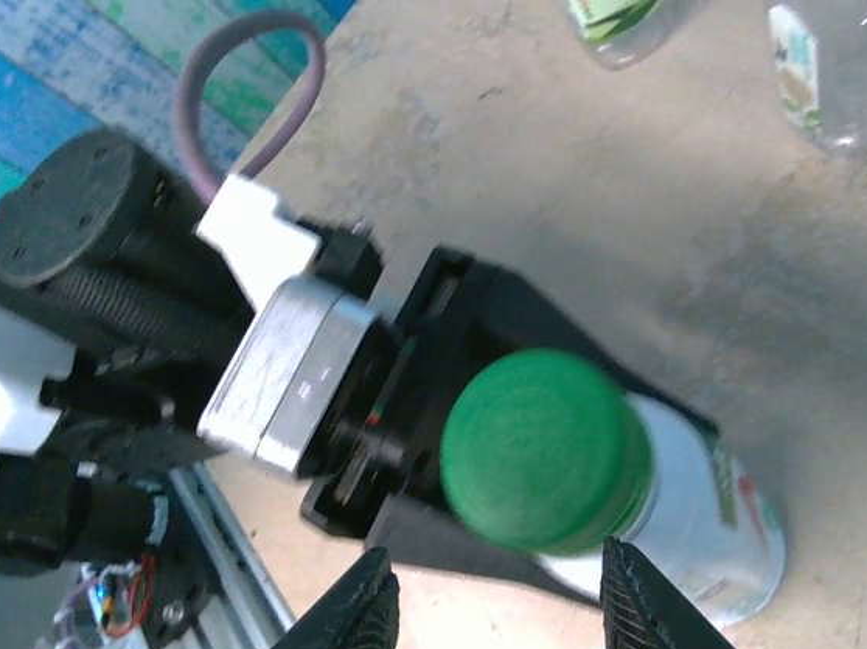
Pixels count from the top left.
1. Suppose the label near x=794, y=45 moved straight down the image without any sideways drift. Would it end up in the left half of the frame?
no
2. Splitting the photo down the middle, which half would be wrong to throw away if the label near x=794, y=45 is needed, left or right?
right
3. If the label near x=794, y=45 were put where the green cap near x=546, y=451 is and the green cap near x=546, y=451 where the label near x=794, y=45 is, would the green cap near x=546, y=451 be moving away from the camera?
yes
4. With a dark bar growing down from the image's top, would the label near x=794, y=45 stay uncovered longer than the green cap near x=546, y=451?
no
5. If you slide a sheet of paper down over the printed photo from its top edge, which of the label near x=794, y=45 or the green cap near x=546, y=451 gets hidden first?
the label
